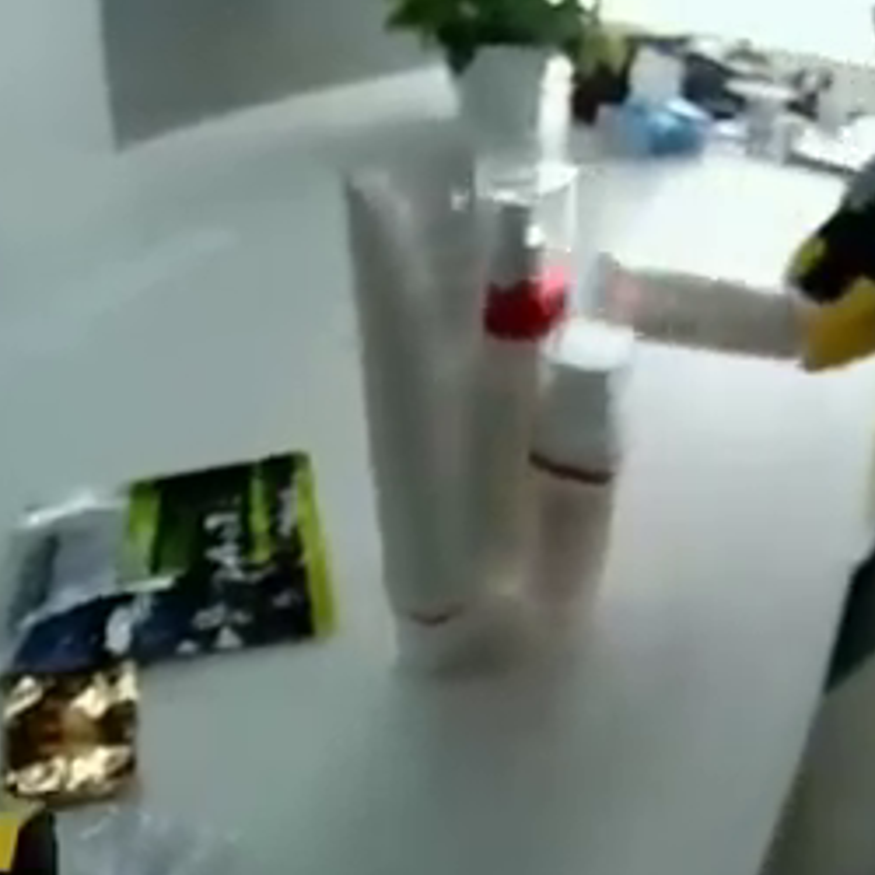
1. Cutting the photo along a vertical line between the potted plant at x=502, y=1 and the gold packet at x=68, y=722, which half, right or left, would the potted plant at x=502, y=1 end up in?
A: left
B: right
B
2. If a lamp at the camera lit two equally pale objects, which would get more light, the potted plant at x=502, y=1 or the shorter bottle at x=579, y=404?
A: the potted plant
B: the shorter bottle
B
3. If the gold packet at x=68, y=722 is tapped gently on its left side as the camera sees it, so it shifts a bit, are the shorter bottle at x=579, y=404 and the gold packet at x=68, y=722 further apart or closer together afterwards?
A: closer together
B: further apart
A
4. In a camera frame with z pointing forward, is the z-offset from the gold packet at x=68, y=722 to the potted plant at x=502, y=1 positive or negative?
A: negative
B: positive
B
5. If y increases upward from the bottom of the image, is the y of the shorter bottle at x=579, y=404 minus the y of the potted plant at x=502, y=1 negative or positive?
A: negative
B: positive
A
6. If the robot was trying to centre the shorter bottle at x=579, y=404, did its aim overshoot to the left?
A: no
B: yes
B
